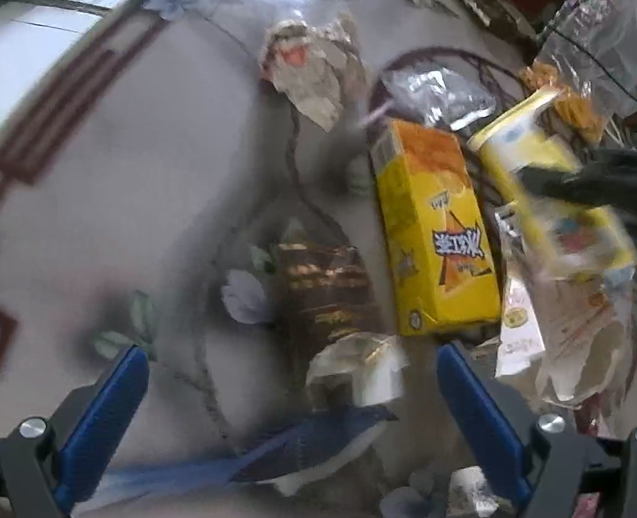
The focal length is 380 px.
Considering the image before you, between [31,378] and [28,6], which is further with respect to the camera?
[28,6]

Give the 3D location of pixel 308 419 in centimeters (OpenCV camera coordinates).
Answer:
(-0.4, 8.4, 18.7)

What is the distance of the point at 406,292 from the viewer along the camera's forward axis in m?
0.215

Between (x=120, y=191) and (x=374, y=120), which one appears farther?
(x=374, y=120)

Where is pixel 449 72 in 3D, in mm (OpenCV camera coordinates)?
(142, -195, 352)

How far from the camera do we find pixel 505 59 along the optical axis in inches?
16.90

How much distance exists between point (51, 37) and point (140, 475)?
1574 millimetres

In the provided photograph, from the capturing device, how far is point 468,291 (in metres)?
0.202

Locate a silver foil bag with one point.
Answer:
(440, 93)

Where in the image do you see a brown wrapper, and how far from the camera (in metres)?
[328,293], 0.202 metres

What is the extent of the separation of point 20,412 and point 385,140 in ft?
0.880

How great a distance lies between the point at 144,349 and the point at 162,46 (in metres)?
0.218

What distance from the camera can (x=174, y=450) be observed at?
158mm

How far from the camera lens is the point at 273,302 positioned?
0.664 ft

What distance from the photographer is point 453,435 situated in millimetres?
212

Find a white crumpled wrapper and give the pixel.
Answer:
(359,366)

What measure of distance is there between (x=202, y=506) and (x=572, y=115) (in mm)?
570

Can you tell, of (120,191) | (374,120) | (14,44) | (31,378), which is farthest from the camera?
(14,44)

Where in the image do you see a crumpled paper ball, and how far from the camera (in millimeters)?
[315, 62], 213 millimeters

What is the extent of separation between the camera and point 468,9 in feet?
1.506

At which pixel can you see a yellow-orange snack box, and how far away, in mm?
(440, 237), 208 mm

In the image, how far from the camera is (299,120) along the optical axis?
9.98 inches

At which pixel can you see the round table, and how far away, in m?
(149, 199), 0.196 m
